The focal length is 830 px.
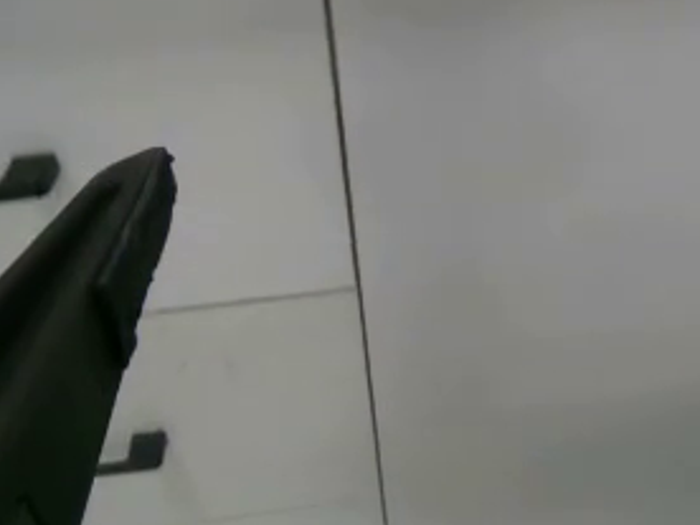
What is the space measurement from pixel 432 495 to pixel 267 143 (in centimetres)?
33.2

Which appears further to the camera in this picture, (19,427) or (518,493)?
(518,493)

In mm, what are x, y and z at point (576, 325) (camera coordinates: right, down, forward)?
(142, 40, 511)

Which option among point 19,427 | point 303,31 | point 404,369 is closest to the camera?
point 19,427

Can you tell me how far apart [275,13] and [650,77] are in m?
0.18

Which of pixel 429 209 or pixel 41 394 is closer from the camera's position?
pixel 41 394

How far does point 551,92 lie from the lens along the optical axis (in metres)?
0.40

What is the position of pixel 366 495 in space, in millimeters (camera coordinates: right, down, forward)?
(13, 170, 617)

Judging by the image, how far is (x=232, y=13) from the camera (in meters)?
0.36

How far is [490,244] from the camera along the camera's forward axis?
1.509 ft

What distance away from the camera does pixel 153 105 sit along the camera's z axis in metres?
0.39

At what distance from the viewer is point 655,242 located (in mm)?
468

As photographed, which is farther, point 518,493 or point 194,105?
point 518,493

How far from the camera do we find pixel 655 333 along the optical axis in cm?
52.2

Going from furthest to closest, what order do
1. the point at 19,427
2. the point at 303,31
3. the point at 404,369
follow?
the point at 404,369 > the point at 303,31 > the point at 19,427

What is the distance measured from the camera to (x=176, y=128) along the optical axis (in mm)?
401

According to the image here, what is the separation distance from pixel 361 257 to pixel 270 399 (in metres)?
0.13

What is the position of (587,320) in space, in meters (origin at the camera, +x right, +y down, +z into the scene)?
(0.148, 0.037, 0.508)

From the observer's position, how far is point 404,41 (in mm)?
372

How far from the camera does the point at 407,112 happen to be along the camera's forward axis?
1.312 ft

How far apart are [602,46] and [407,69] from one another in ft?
0.31

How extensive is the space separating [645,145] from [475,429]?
241mm

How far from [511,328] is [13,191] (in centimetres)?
28.5
